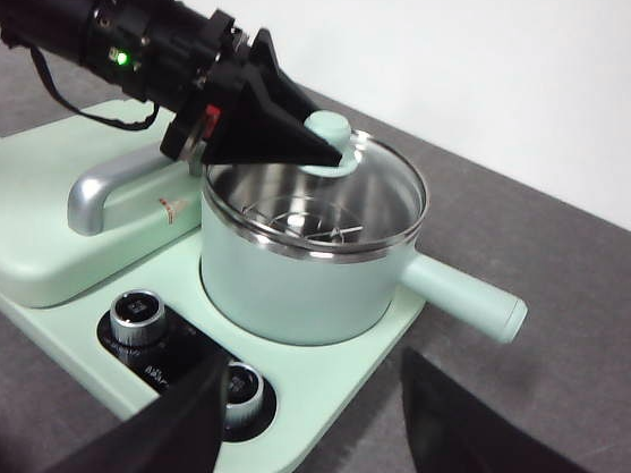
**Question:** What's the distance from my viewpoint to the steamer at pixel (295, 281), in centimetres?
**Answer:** Somewhere near 31.7 centimetres.

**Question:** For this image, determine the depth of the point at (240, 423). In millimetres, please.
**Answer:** Roughly 297 millimetres from the viewpoint.

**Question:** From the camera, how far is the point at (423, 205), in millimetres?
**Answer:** Around 350 millimetres.

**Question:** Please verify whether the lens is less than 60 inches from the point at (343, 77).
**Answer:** yes

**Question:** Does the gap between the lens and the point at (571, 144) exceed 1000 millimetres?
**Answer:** no

